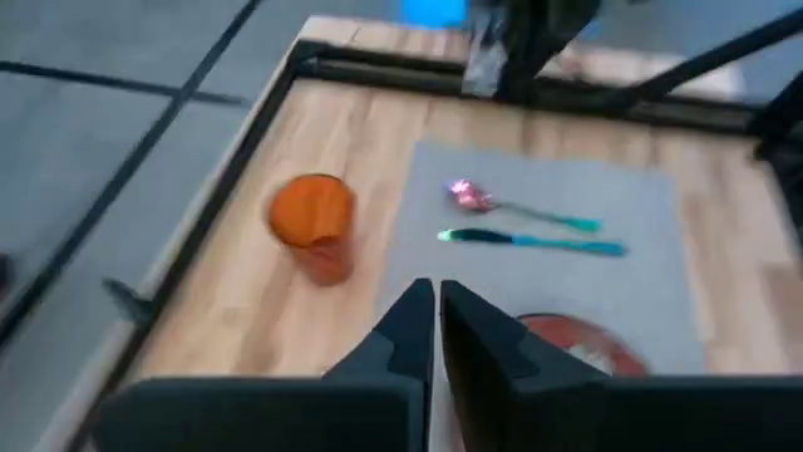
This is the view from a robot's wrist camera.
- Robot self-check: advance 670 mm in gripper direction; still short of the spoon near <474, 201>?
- nope
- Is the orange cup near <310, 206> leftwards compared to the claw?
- yep
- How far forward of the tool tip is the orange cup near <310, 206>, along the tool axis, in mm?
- 306 mm
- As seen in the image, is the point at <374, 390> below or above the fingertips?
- below
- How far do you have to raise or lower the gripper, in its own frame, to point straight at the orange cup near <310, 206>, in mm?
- down: 66 mm
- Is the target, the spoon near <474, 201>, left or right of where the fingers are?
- right
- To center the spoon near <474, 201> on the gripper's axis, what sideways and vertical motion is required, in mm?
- right: 82 mm; down: 95 mm
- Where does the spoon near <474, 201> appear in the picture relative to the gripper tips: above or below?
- above
